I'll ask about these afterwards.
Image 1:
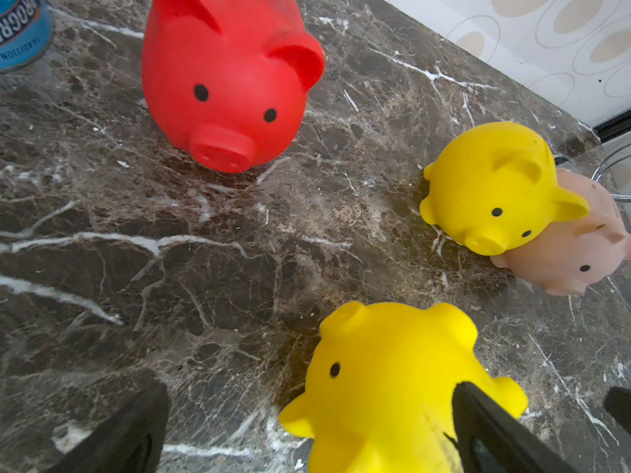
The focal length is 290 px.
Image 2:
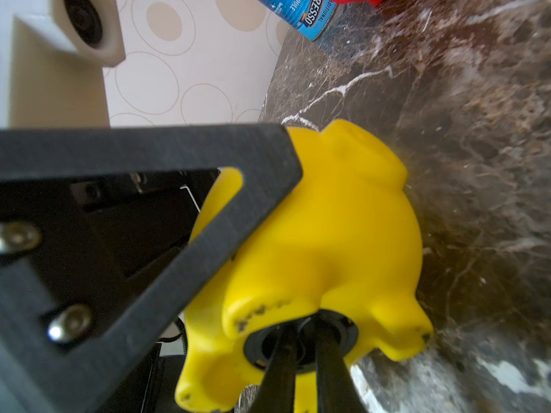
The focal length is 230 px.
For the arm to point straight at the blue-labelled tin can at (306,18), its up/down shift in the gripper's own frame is 155 millimeters up.
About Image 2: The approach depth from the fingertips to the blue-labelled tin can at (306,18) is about 299 millimeters.
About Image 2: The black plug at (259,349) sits 22 millimeters from the gripper's fingertips.
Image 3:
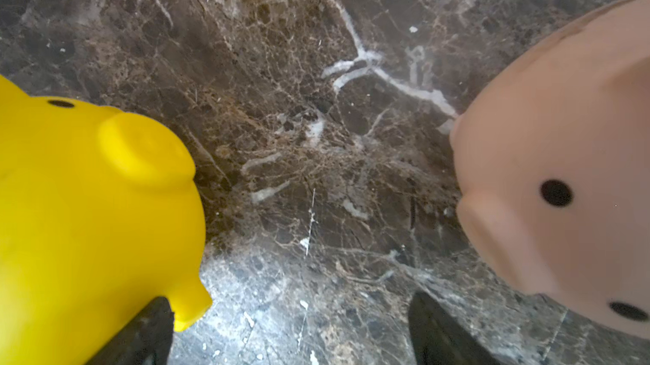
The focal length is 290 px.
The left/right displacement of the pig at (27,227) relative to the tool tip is 67 millimeters to the left.
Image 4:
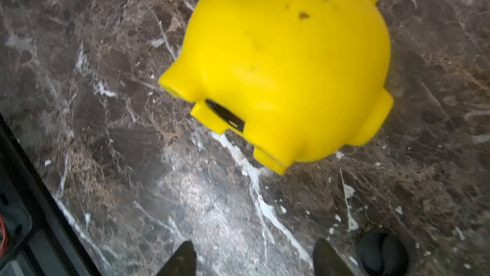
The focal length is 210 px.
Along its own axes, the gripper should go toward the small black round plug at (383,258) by 93 millimeters to the right and 57 millimeters down.
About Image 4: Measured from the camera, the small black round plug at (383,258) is 153 millimeters away.
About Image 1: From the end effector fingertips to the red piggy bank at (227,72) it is 140 millimeters.
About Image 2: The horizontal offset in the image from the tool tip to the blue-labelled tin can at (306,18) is 2 millimeters to the left.
